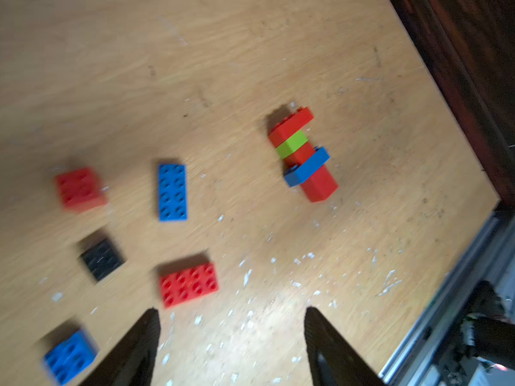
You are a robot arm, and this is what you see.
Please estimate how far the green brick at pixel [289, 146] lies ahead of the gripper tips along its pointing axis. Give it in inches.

9.2 in

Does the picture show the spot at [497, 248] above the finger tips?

yes

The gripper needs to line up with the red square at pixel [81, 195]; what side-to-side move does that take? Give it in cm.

left 13.9 cm

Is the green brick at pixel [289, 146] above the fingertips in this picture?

yes

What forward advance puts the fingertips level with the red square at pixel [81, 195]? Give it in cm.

12.3 cm

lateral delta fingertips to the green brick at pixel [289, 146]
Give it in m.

right 0.088 m

